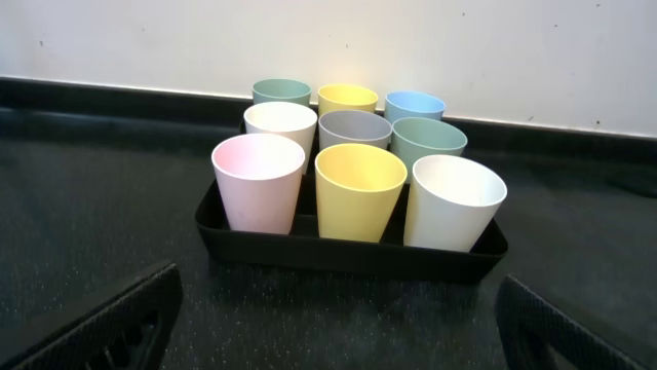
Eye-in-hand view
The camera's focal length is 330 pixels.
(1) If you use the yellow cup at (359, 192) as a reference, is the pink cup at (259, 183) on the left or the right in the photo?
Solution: Left.
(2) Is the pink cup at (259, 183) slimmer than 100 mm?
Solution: Yes.
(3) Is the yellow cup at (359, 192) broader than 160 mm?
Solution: No.
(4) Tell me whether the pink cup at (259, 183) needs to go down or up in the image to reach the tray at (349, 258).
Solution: Down.
